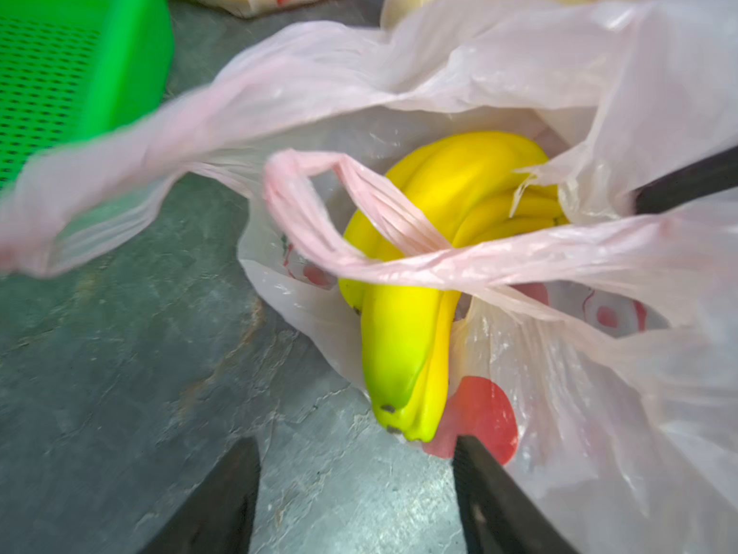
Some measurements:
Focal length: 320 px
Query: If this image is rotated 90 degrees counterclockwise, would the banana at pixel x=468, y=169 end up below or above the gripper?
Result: above
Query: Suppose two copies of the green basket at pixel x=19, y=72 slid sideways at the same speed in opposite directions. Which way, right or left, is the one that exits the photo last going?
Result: right
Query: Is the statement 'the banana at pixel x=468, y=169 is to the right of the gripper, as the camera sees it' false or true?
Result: true
